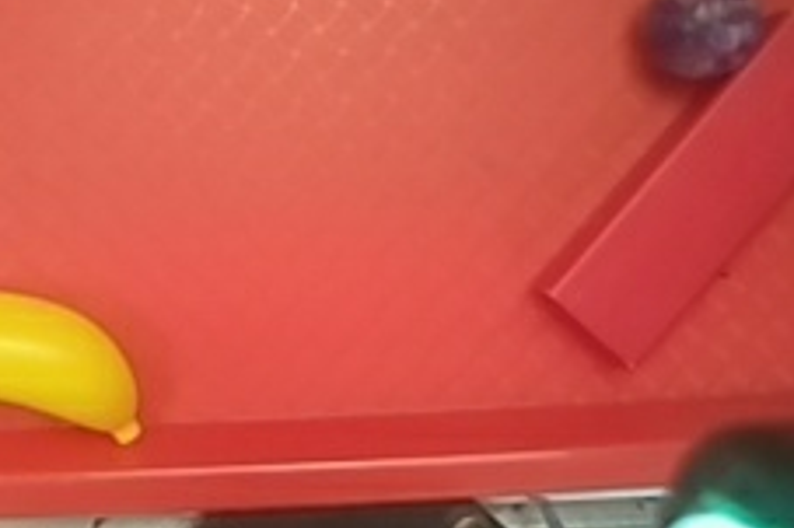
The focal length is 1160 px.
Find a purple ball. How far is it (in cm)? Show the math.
Location: (701, 22)
Edge pixels: (638, 26), (771, 26)
Size in the image = 771 - 638 = 133 px
True size ≈ 2.9 cm
Distance from the camera = focal length × true size / size in the image = 1160 × 2.9 / 133 = 25.3 cm
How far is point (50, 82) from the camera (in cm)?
28.3
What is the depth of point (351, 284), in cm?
28.2
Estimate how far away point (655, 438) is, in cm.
27.3
